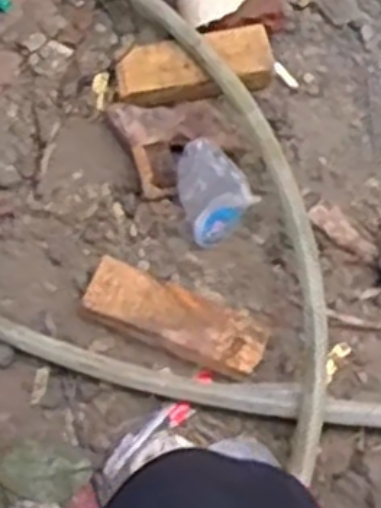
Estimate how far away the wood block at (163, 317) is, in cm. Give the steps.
Endpoints: (88, 284), (263, 357)
Real span ≈ 17.5 cm
Span in pixels = √((263 − 88)² + (357 − 284)²) = 190 px
Focal length ≈ 980 px
Distance from the camera = focal length × real span / span in pixels = 980 × 17.5 / 190 = 90.3 cm
